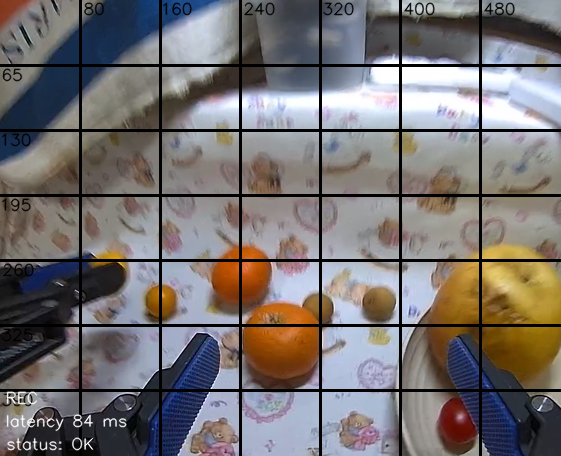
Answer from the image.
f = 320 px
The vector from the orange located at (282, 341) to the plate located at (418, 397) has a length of 8.7 centimeters.
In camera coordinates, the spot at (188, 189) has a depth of 28.4 centimeters.
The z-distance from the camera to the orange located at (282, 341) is 17.6 centimeters.
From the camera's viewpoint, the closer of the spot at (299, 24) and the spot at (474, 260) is the spot at (474, 260).
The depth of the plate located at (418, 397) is 15.3 centimeters.
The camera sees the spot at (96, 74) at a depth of 20.8 centimeters.
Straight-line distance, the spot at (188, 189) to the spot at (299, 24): 16.9 centimeters.
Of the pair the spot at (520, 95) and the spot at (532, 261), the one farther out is the spot at (520, 95).
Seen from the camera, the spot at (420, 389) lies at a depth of 15.9 centimeters.
